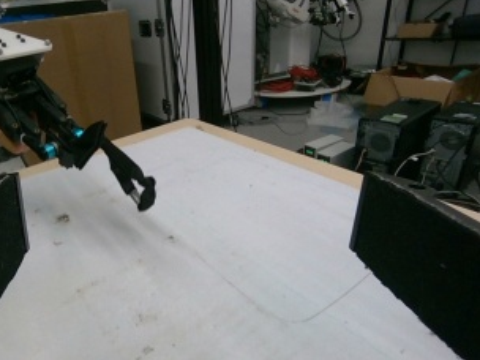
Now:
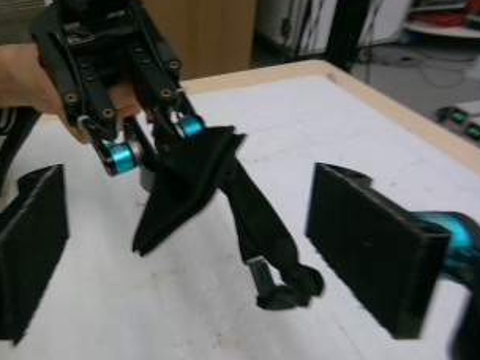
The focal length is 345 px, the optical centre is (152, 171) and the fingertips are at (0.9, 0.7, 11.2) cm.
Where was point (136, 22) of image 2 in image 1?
[38, 86]
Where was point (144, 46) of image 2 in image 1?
[45, 97]
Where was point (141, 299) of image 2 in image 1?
[71, 309]
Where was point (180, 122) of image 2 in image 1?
[73, 131]
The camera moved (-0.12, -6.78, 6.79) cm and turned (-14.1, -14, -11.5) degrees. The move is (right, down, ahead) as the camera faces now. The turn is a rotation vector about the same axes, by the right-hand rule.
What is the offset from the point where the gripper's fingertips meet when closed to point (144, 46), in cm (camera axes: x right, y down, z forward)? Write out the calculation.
Match in image 1: (45, 97)
Lens distortion: small
With the camera's turn undone = (45, 97) rotated by (14.1, 14, 11.5) degrees = (153, -7)
Shift in y = -7 − 46 = -53 px
Pixels from centre = -7 − 171 = -178 px
Depth = (focal length × move down − pixels from centre × move ahead) / shift = (345 × (-6.78) − (-178) × 6.79) / (-53) = (-2339.1 − (-1208.62)) / (-53) = -1130.48 / (-53) = 21.3 cm
Right of the camera = (x − centre x) × depth / focal length = (144 − 152) × 21.3 / 345 = -0.5 cm
Down from the camera = (y − centre y) × depth / focal length = (46 − 171) × 21.3 / 345 = -7.7 cm
Offset = (right, down, depth) − fingertips = (-0.5, -7.7, 21.3) − (0.9, 0.7, 11.2) = (-1.4, -8.4, 10.1) cm
Between the fingers? no
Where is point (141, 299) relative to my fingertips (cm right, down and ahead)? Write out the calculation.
Match in image 1: (71, 309)
Lens distortion: small
With the camera's turn undone = (71, 309) rotated by (14.1, 14, 11.5) degrees = (143, 206)
Shift in y = 206 − 299 = -93 px
Pixels from centre = 206 − 171 = 35 px
Depth = (focal length × move down − pixels from centre × move ahead) / shift = (345 × (-6.78) − 35 × 6.79) / (-93) = (-2339.1 − 237.65) / (-93) = -2576.75 / (-93) = 27.7 cm
Right of the camera = (x − centre x) × depth / focal length = (141 − 152) × 27.7 / 345 = -0.9 cm
Down from the camera = (y − centre y) × depth / focal length = (299 − 171) × 27.7 / 345 = 10.3 cm
Offset = (right, down, depth) − fingertips = (-0.9, 10.3, 27.7) − (0.9, 0.7, 11.2) = (-1.8, 9.6, 16.5) cm
Between the fingers? no
